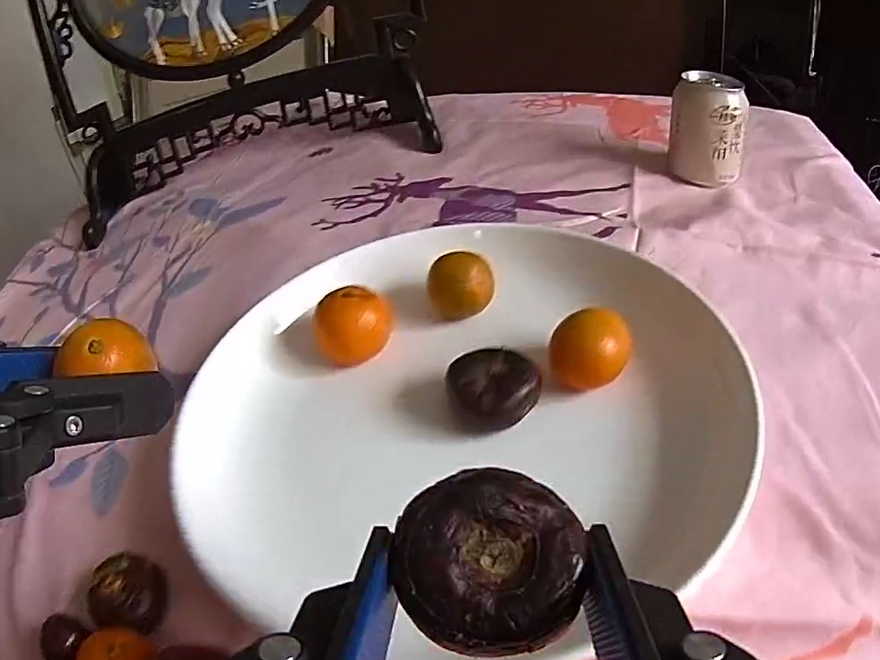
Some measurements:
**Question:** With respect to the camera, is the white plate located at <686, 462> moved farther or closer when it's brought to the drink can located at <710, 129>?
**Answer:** farther

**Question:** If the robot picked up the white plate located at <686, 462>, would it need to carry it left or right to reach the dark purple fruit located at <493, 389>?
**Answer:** left

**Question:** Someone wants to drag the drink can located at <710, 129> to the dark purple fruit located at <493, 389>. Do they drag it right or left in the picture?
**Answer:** left

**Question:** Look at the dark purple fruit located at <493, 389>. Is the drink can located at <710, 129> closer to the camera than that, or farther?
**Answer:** farther

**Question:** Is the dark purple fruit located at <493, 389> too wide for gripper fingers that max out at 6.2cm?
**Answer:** nope

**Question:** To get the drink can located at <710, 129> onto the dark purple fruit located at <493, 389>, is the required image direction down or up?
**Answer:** down

